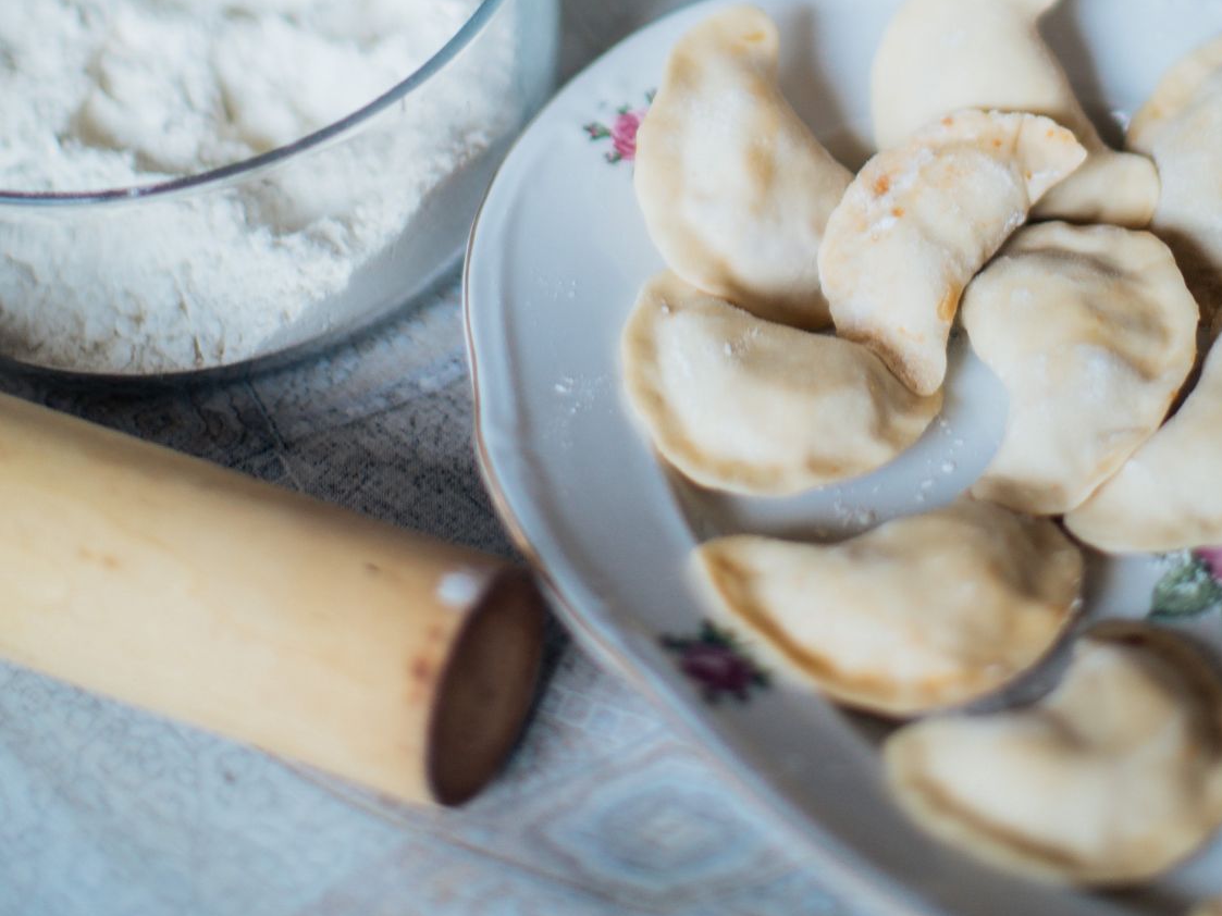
Measured along its longest side, the uncooked dumpling at x=900, y=605 is about 7.2 centimetres.
The uncooked dumpling at x=900, y=605 lies at roughly 42.1 centimetres from the camera.
